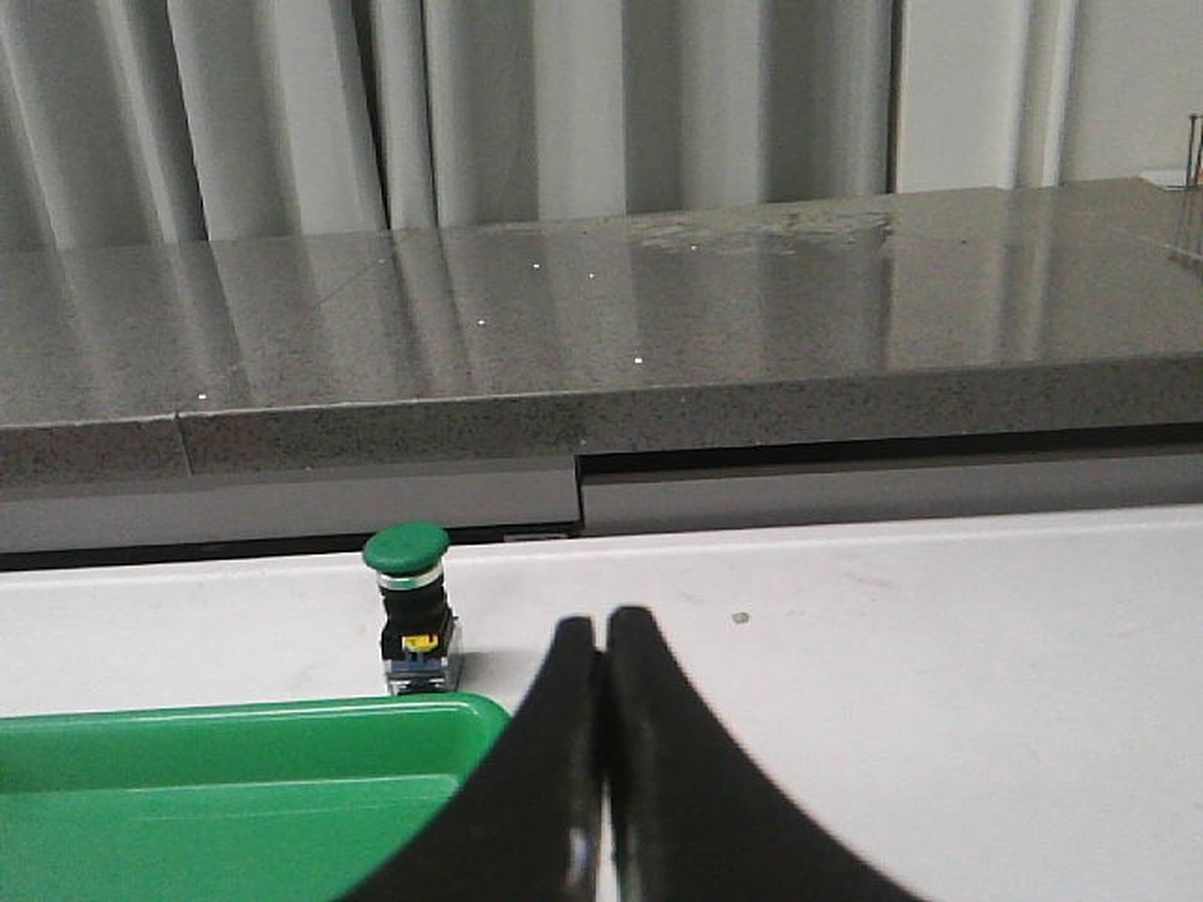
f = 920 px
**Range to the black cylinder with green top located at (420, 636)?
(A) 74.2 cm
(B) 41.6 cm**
(B)

